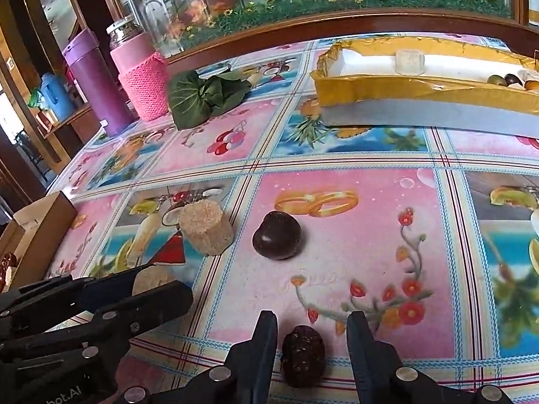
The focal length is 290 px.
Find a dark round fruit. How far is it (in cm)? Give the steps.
Location: (304, 353)
Edges: (281, 356), (325, 356)
Span in pixels = 325 - 281 = 44 px
True span ≈ 1.9 cm
Distance = focal length · true span / span in pixels = 290 · 1.9 / 44 = 12.5 cm
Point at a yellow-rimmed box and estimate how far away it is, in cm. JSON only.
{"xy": [361, 88], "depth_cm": 19.3}
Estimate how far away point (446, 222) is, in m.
0.15
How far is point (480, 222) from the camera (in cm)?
14.8
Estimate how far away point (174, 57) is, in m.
1.05
